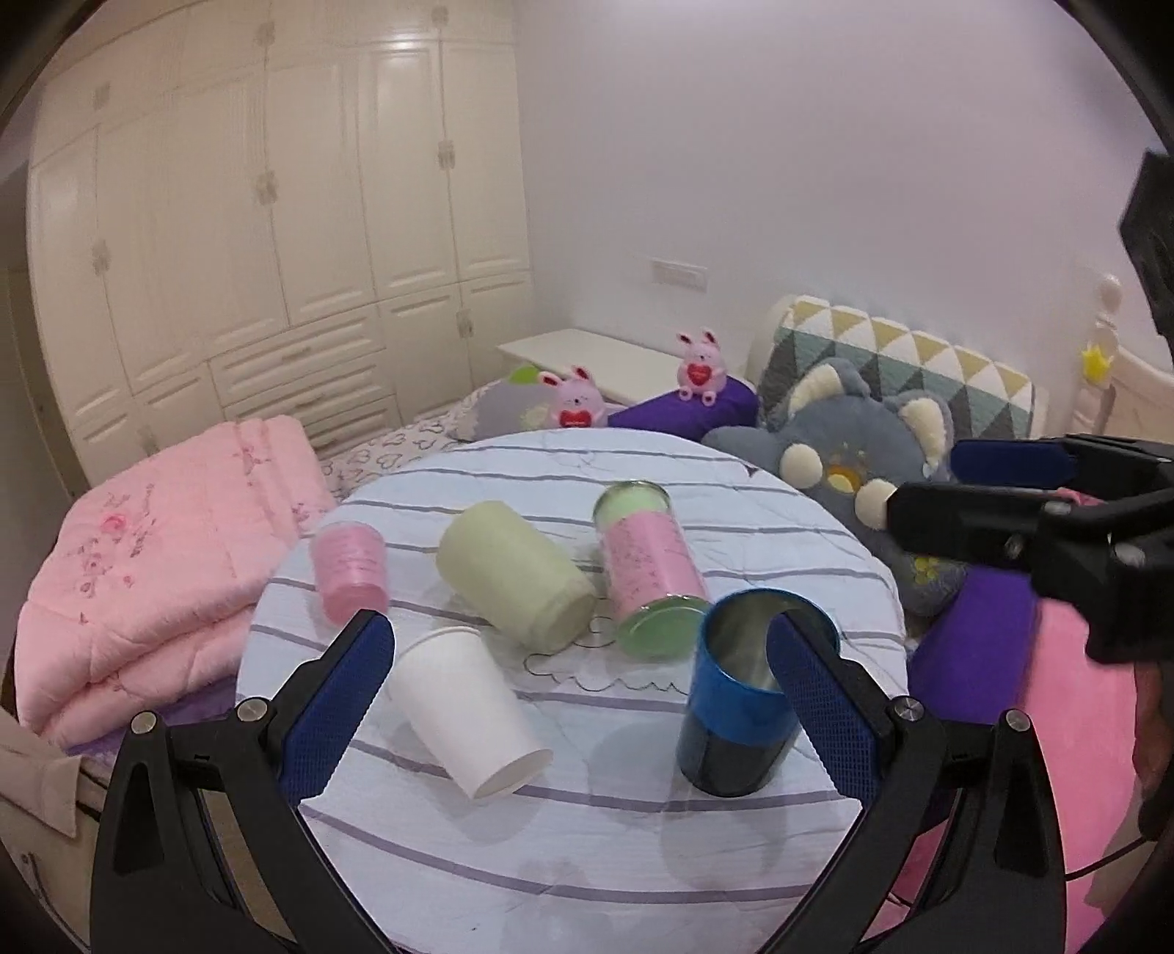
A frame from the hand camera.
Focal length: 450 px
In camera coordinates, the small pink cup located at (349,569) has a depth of 306 millimetres.
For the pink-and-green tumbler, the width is 58 millimetres.
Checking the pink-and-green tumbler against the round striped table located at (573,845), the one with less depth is the round striped table.
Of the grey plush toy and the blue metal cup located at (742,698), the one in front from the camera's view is the blue metal cup.
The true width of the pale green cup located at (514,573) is 72 millimetres.
